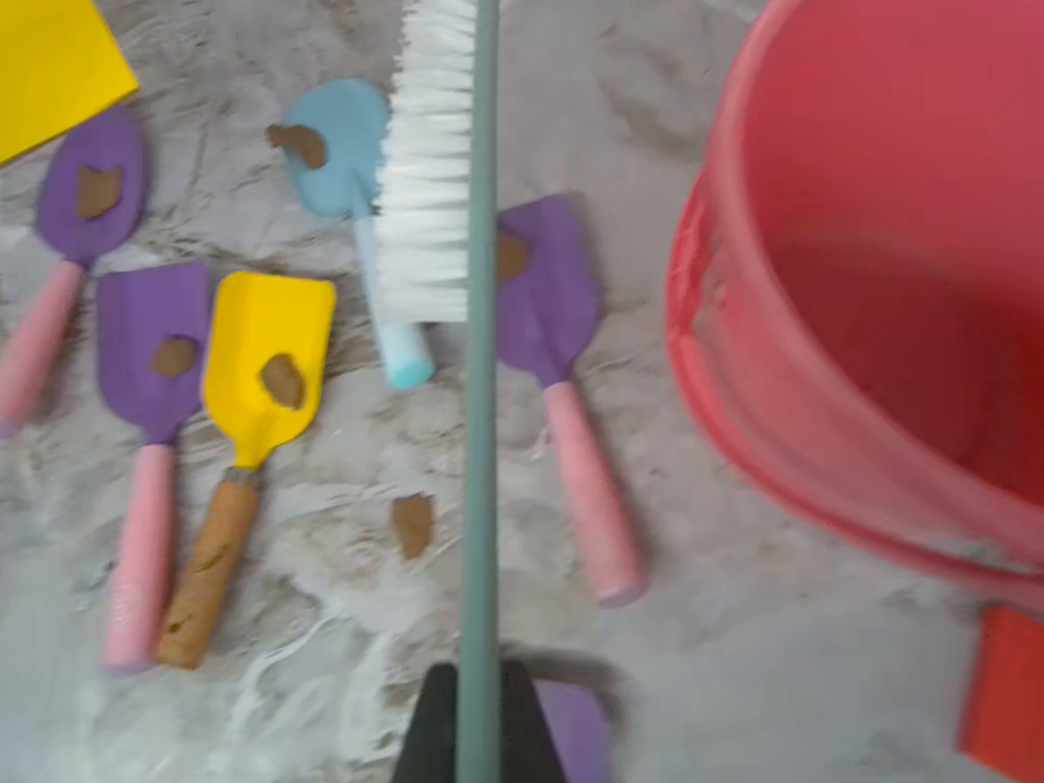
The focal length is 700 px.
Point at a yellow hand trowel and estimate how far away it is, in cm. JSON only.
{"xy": [274, 316], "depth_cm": 39.7}
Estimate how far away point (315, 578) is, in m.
0.357
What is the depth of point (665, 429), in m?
0.367
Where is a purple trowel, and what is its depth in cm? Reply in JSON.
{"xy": [149, 302], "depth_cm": 41.0}
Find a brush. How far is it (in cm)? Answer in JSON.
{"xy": [440, 185], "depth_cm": 12.1}
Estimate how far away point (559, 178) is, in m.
0.430
